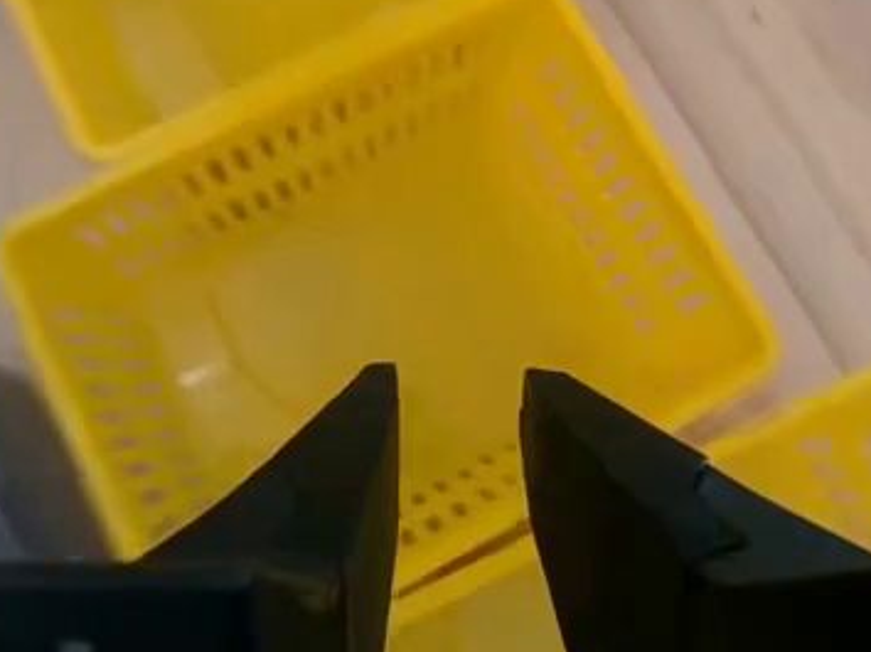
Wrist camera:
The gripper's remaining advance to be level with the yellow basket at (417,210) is 0.134 m.
